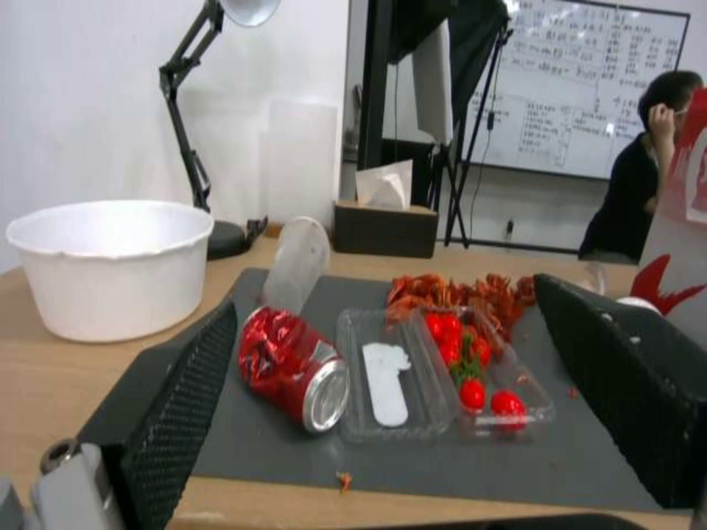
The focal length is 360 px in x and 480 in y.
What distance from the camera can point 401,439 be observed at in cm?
32.7

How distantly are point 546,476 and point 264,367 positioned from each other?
0.922ft

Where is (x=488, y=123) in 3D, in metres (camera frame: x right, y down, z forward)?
(0.969, -0.773, 2.540)

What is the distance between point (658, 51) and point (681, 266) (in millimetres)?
2740

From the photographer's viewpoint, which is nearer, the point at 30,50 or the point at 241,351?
the point at 241,351

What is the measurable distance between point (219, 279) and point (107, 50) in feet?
1.749

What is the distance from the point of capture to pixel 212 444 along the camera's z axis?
316 mm

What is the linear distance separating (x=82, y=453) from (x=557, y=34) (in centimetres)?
303.5

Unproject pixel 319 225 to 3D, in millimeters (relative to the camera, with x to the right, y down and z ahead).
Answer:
(-55, -54, 602)

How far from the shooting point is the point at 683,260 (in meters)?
0.540

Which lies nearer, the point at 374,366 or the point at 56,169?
the point at 374,366

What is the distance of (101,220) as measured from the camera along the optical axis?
0.553m

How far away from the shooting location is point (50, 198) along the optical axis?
0.880m

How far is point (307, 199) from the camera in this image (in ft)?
2.739

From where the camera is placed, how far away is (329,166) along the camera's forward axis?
816mm

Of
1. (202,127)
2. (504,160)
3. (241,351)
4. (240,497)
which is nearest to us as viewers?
(240,497)

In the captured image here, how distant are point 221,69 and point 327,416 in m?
0.711

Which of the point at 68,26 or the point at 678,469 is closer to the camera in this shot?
the point at 678,469

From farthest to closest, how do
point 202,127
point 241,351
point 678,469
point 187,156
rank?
point 202,127
point 187,156
point 241,351
point 678,469

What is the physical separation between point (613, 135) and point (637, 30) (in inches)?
20.59

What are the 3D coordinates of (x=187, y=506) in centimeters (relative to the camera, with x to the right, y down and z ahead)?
(-12.3, 13.3, 26.6)

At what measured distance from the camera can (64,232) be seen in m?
0.507

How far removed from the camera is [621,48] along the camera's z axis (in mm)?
2450
